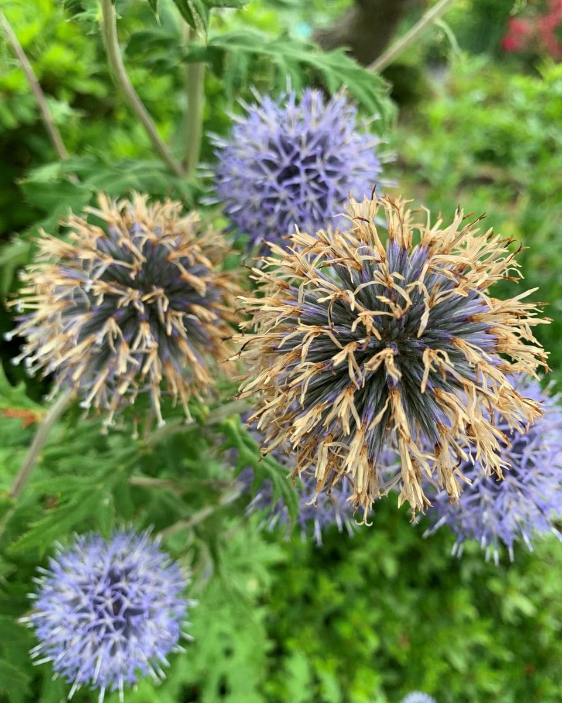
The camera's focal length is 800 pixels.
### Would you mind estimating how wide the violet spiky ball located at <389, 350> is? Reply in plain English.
The width across the violet spiky ball located at <389, 350> works out to 5.1 cm.

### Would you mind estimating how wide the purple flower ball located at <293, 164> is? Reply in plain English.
The width across the purple flower ball located at <293, 164> works out to 3.7 cm.

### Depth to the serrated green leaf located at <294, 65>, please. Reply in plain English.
Along the camera's viewing axis, the serrated green leaf located at <294, 65> is 18.3 cm out.

